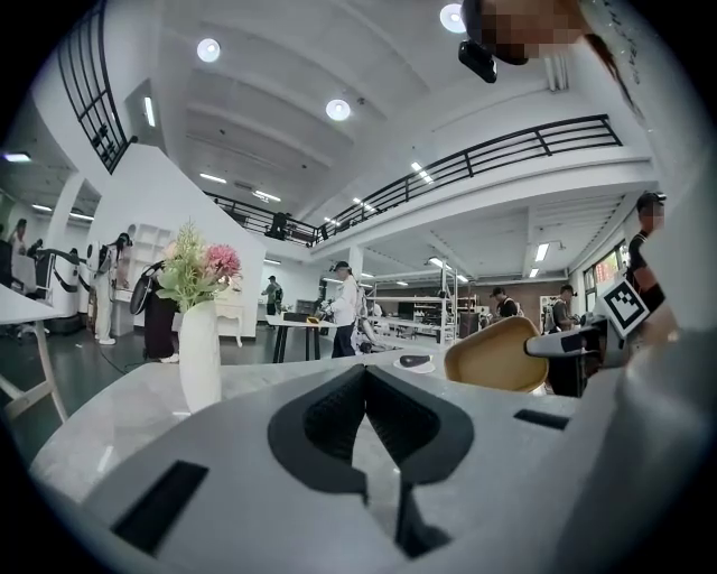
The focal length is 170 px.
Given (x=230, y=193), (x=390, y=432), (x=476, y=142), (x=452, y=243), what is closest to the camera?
(x=390, y=432)

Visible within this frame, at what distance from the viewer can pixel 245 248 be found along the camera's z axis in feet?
9.337

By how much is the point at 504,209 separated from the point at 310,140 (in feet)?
15.884

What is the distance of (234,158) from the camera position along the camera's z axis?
11.943ft

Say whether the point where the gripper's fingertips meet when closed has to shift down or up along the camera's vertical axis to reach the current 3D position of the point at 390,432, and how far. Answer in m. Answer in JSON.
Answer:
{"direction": "down", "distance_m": 0.026}

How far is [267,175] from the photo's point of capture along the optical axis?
4495 millimetres

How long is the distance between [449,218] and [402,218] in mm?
812

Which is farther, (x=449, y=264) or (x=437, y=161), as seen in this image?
(x=449, y=264)

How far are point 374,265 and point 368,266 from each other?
0.730 feet

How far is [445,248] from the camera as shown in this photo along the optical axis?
3714 mm

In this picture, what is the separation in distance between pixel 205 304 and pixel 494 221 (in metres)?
3.767

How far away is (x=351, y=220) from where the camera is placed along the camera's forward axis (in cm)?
414.9

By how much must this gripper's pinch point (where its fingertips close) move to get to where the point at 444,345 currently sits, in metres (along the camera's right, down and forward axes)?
(1.186, 0.819, 2.062)

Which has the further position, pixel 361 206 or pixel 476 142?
pixel 361 206

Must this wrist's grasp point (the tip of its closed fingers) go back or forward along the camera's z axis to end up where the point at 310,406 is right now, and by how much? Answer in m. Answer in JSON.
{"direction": "back", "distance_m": 0.050}

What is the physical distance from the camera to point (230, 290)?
2584mm

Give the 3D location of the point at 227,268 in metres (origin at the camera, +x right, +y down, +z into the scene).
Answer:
(-0.235, -0.028, 0.257)

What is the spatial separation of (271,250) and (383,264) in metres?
3.249

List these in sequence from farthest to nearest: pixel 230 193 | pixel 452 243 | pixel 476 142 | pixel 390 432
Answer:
pixel 230 193 → pixel 452 243 → pixel 476 142 → pixel 390 432

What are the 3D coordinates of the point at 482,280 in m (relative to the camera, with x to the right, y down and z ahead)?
(4.334, -0.121, 5.230)

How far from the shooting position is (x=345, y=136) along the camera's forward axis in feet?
11.967

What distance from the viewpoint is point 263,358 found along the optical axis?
215.1cm

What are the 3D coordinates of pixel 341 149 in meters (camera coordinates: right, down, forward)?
(-0.528, -3.831, 4.054)

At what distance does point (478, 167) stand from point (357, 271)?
2948mm

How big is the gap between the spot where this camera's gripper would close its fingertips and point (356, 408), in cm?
3.2

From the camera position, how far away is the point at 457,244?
367.7 centimetres
